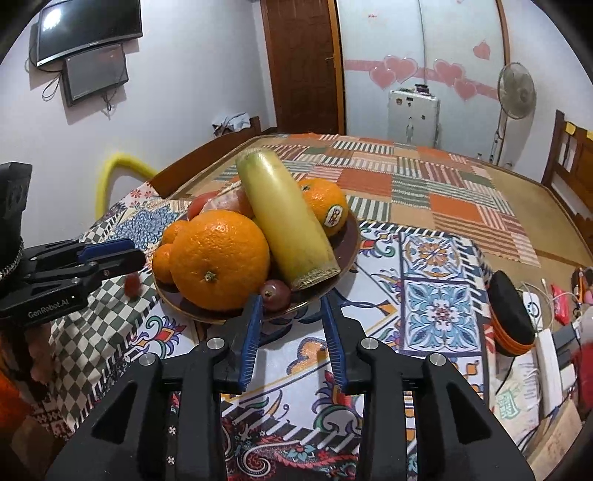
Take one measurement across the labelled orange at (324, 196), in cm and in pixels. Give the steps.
Actual span ≈ 5.0 cm
Edges: (313, 178), (343, 227)
Span in pixels = sqrt((343 - 313)^2 + (227 - 178)^2) = 57 px
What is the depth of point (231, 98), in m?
1.824
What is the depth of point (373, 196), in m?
0.627
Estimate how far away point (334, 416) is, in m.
0.104
